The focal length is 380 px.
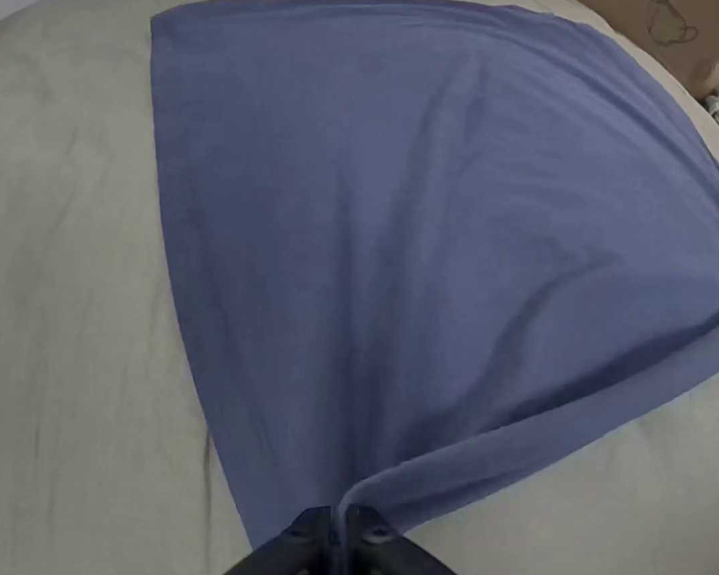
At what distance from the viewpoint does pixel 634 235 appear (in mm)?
218

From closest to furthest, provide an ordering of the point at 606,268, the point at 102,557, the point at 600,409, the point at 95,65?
the point at 102,557 < the point at 600,409 < the point at 606,268 < the point at 95,65

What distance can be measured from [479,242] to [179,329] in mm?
150

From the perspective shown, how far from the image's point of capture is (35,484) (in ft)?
0.348

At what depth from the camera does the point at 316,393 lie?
14.5 cm

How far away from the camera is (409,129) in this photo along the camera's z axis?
0.749 ft

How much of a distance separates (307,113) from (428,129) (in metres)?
0.075

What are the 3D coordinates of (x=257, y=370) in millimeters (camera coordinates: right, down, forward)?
(-41, 33, 148)

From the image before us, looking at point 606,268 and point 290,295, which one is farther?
point 606,268

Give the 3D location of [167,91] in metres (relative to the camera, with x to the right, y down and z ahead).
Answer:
(-0.135, -0.150, 0.238)

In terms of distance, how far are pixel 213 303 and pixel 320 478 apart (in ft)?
0.289

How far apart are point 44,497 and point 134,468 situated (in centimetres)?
4.8

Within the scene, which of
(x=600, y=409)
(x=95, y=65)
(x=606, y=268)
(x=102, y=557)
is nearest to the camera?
(x=102, y=557)

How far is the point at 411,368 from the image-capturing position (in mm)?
155

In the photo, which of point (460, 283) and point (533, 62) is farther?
point (533, 62)

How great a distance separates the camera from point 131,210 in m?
0.180

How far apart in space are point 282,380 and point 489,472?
0.093m

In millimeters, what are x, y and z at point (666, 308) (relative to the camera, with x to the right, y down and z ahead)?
(195, 4, 193)

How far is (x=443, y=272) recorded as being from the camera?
17.9 cm

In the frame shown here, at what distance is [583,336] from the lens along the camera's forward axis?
0.571 feet

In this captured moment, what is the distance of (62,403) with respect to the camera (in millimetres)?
126

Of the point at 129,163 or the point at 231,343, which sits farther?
the point at 129,163

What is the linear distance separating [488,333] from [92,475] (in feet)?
0.597
